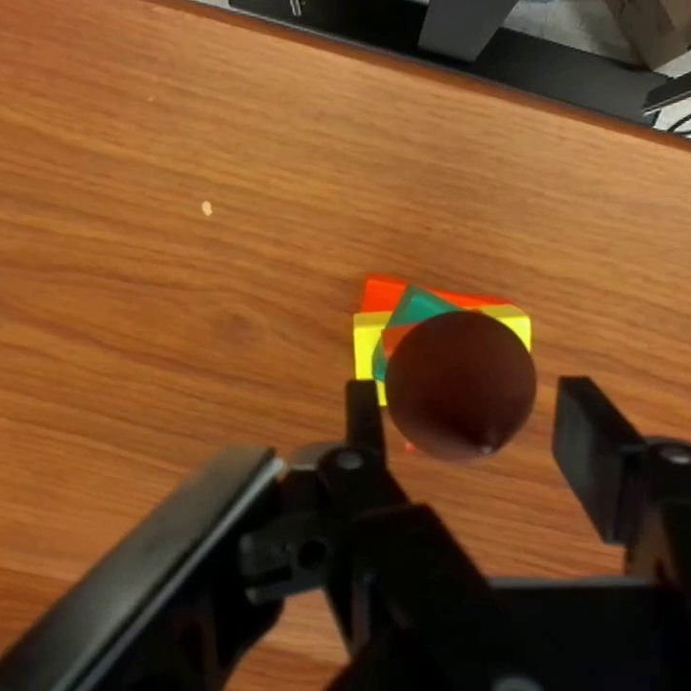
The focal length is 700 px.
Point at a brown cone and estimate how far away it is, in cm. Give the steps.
Pixel: (462, 372)
Edges: (406, 438), (513, 331)
Span in the image = sqrt((513 - 406)^2 + (438 - 331)^2) = 151 px
Physical span ≈ 3.7 cm
Depth = focal length * physical span / span in the image = 700 * 3.7 / 151 = 17.2 cm
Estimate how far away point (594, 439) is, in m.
0.144
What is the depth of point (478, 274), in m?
0.292
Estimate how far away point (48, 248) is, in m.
0.294
